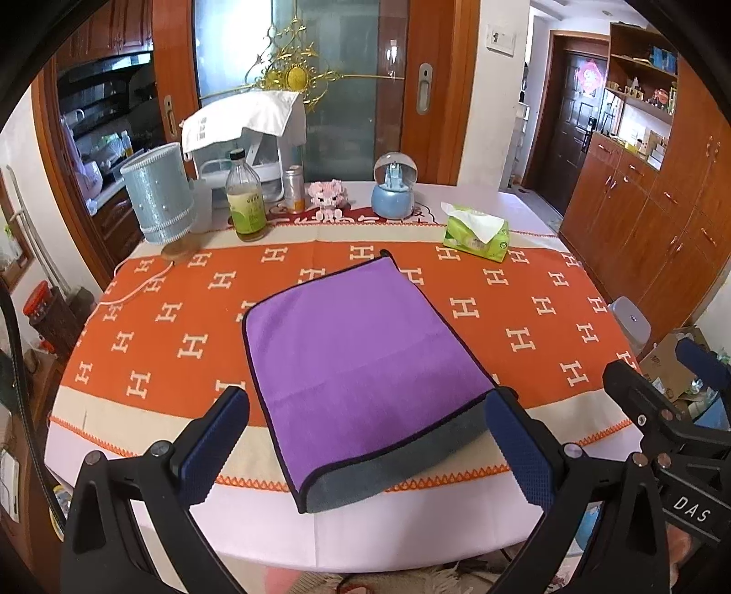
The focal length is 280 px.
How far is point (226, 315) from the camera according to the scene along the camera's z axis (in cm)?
42.3

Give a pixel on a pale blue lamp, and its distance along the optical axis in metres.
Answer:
[160, 200], 0.398 metres

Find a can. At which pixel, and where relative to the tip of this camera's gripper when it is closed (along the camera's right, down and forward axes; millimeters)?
(293, 182), offset (-161, -329, 459)

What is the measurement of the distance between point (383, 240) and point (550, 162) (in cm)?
314.7

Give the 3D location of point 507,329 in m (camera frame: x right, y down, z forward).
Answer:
(0.236, 0.032, 0.419)

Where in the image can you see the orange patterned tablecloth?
(525, 320)

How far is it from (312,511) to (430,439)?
0.15 meters

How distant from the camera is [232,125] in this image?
48.7 cm

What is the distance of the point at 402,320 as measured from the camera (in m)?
0.42

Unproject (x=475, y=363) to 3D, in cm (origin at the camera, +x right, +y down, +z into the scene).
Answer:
(15.9, 7.7, 37.2)

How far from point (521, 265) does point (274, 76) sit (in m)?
0.81

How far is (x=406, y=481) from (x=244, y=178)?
56.2 cm

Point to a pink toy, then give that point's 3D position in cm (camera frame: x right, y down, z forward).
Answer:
[327,194], at (-8.1, -25.7, 58.8)

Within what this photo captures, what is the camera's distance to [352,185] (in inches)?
29.93

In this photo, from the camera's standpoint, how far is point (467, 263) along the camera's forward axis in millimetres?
526

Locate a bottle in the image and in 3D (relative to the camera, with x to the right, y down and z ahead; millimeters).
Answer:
(246,197), at (-228, -219, 482)

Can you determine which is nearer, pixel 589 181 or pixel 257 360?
pixel 257 360

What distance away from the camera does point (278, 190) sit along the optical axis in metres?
0.66

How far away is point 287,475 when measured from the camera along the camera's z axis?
267 mm

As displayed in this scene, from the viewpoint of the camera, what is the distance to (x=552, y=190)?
7.979 feet

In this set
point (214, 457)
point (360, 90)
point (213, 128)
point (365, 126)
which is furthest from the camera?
point (365, 126)

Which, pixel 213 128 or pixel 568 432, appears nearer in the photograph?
pixel 568 432

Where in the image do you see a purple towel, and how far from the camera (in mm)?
(356,347), 386 mm
